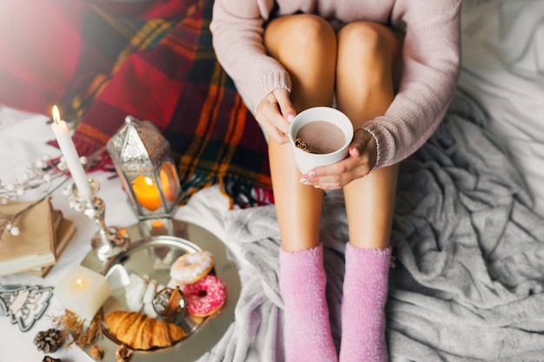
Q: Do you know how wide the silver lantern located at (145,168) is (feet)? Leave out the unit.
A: 0.3
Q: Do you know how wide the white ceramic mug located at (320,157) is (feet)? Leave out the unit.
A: 0.3
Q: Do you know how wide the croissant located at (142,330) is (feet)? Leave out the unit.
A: 0.2
